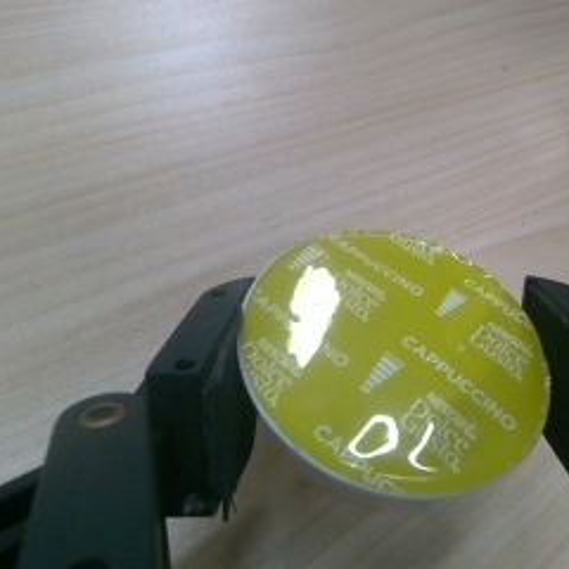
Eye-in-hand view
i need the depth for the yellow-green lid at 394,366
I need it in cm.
7.9 cm

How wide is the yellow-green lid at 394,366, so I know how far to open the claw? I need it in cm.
4.8 cm

